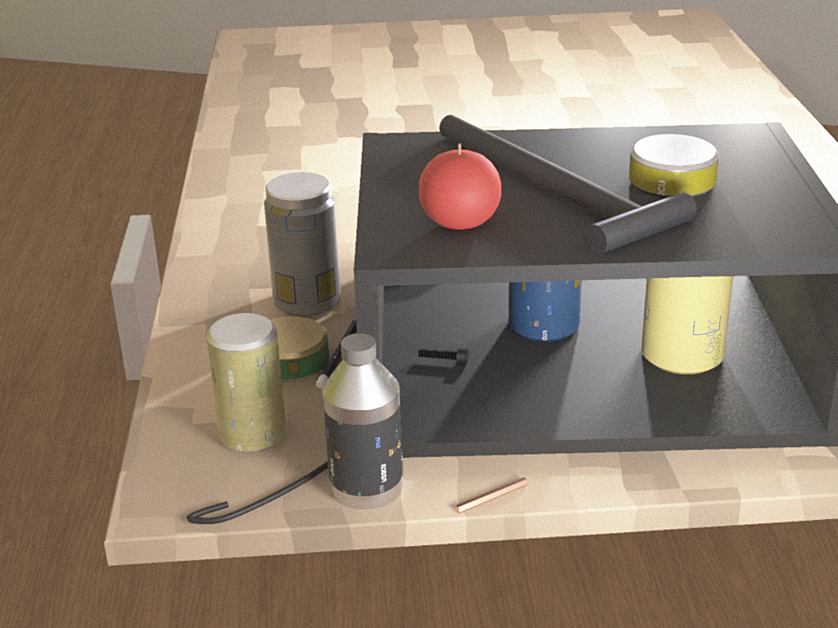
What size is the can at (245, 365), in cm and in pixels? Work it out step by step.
Physical size ≈ 13.3 cm
Opposite edges: (239, 314), (256, 451)
Size in the image = sqrt((256 - 239)^2 + (451 - 314)^2) = 138 px
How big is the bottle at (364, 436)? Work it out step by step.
Physical size ≈ 16.3 cm
Opposite edges: (357, 334), (369, 508)
Size in the image = sqrt((369 - 357)^2 + (508 - 334)^2) = 174 px
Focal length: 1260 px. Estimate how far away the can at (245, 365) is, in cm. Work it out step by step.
Depth = focal length * physical size / size in the image = 1260 * 13.3 / 138 = 121.4 cm
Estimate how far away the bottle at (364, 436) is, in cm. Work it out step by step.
Depth = focal length * physical size / size in the image = 1260 * 16.3 / 174 = 118.0 cm
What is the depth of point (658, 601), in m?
2.330
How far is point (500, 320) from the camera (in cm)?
139.6
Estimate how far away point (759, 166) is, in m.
1.278
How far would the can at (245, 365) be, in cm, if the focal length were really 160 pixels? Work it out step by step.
Depth = focal length * physical size / size in the image = 160 * 13.3 / 138 = 15.4 cm
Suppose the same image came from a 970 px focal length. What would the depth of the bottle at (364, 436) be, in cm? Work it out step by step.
Depth = focal length * physical size / size in the image = 970 * 16.3 / 174 = 90.9 cm
